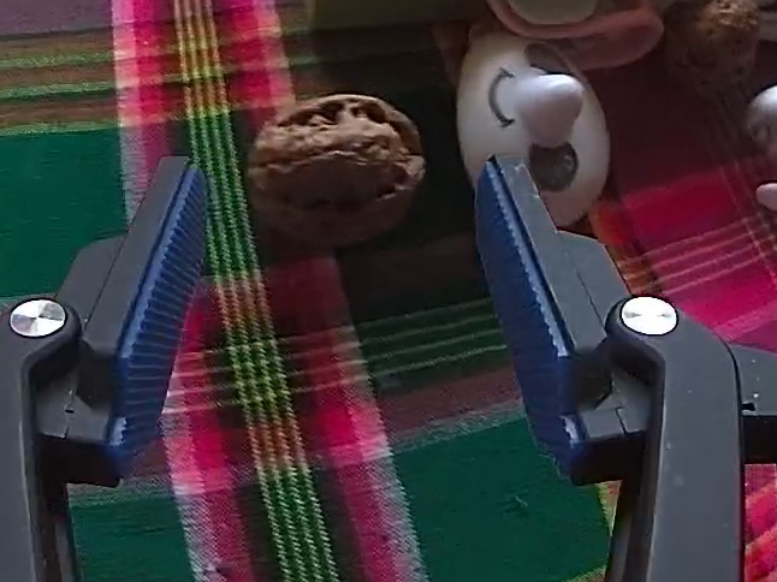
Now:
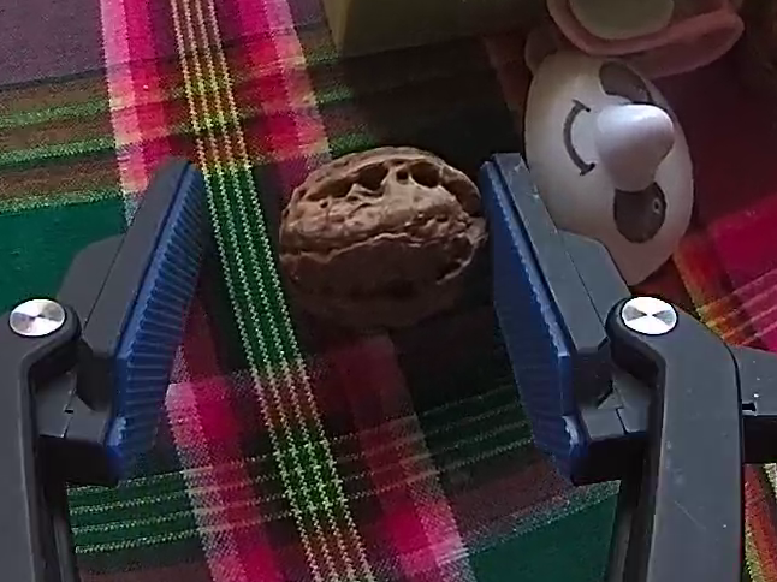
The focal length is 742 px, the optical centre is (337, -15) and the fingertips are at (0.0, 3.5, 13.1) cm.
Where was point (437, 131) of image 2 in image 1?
[388, 93]
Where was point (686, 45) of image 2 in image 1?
[610, 39]
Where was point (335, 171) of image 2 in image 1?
[299, 105]
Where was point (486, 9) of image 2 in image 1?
out of view
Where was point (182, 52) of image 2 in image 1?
[177, 17]
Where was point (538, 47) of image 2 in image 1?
[477, 30]
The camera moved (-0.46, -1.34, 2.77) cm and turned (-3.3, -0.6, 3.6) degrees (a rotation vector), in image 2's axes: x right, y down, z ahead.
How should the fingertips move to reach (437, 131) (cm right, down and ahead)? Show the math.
In image 1: (388, 93)
Lens distortion: small
Without the rotation = (388, 93) rotated by (3.3, 0.6, -3.6) degrees = (401, 46)
Disparity in y = 46 − 131 = -85 px
Pixels from centre = 46 − (-15) = 61 px
Depth = (focal length × move down − pixels from centre × move ahead) / disparity = (742 × (-1.34) − 61 × 2.77) / (-85) = (-994.28 − 168.97) / (-85) = -1163.25 / (-85) = 13.7 cm
Right of the camera = (x − centre x) × depth / focal length = (437 − 337) × 13.7 / 742 = 1.8 cm
Down from the camera = (y − centre y) × depth / focal length = (131 − (-15)) × 13.7 / 742 = 2.7 cm
From the fingertips = (right, down, depth) − fingertips = (1.8, 2.7, 13.7) − (0.0, 3.5, 13.1) = (1.8, -0.8, 0.6) cm
Is that point where the fingertips would close? maybe
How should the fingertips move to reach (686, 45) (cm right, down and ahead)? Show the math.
In image 1: (610, 39)
Lens distortion: too large to triangulate
Estimated depth ≈ 14.0 cm
Right of the camera ≈ 7.2 cm
Down from the camera ≈ 1.2 cm
From the fingertips = (right, down, depth) − fingertips = (7.2, 1.2, 14.0) − (0.0, 3.5, 13.1) = (7.2, -2.3, 0.9) cm
Is that point where the fingertips would close? no
